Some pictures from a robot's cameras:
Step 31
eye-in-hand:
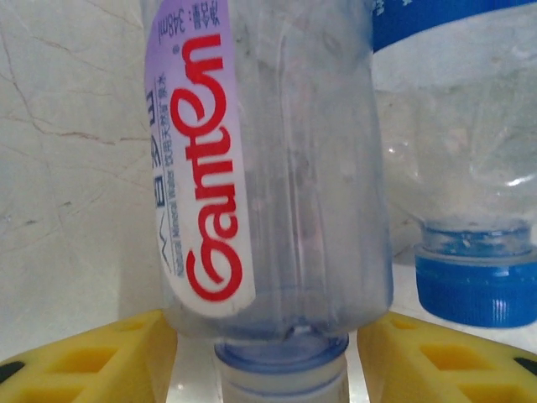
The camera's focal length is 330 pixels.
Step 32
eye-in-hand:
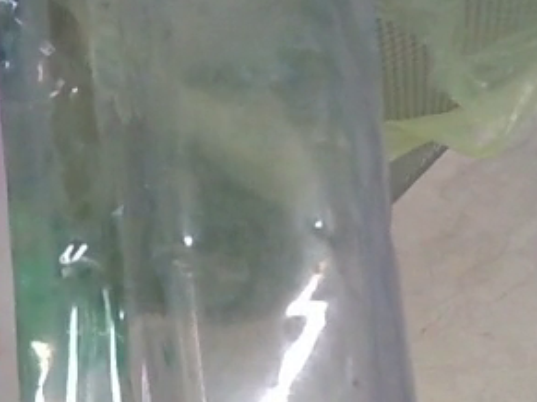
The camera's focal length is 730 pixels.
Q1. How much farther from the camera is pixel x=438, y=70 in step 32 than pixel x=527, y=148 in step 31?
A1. 17.2 centimeters

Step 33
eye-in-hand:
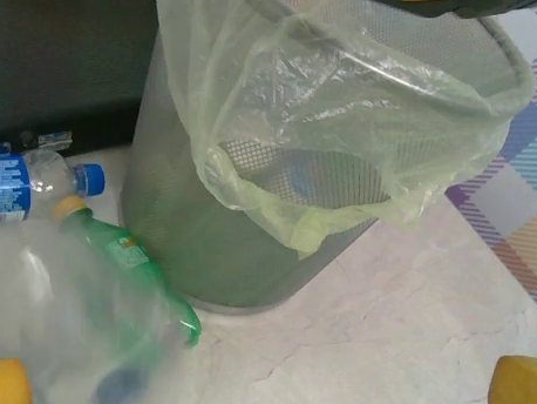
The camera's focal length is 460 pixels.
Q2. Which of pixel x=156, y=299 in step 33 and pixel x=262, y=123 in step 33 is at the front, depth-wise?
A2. Pixel x=262, y=123 in step 33

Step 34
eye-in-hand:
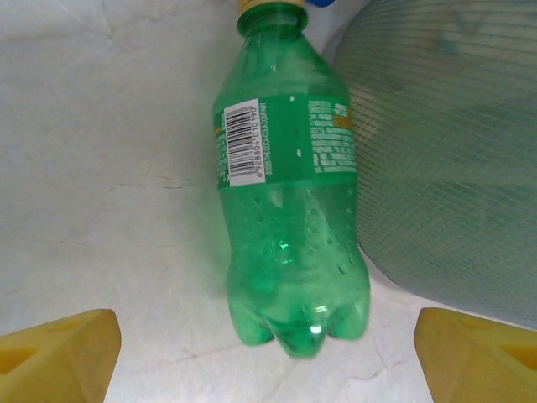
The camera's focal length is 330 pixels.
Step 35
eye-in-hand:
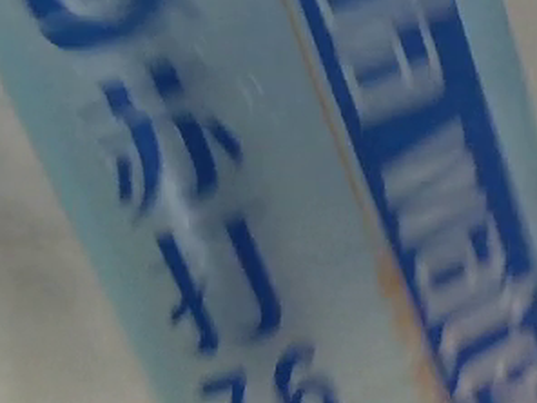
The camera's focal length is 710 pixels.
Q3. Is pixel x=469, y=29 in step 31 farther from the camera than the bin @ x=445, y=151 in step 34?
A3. No

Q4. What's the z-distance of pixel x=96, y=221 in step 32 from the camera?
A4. 5.7 centimeters

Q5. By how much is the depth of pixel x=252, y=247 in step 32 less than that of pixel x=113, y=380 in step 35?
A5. 6.8 centimeters

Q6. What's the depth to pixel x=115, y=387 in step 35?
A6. 12.9 centimeters

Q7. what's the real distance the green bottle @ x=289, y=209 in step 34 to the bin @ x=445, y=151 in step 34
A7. 6.2 centimeters

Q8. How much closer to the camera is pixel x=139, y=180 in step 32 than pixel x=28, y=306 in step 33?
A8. 29.2 centimeters

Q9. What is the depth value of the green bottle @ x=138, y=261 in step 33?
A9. 35.2 centimeters

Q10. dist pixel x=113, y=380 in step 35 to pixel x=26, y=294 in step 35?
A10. 2.1 centimeters

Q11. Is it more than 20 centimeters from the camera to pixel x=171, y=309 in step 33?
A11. Yes

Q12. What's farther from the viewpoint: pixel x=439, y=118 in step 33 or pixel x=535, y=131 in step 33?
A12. Pixel x=535, y=131 in step 33

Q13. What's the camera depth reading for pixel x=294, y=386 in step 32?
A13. 6.0 centimeters

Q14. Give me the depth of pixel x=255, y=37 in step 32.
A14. 6.7 centimeters

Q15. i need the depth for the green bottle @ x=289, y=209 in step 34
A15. 12.5 centimeters

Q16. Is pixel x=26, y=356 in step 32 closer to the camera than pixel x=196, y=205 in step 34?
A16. Yes

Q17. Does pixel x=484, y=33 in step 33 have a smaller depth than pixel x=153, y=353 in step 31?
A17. No

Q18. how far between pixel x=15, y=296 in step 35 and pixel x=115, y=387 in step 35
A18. 2.3 centimeters

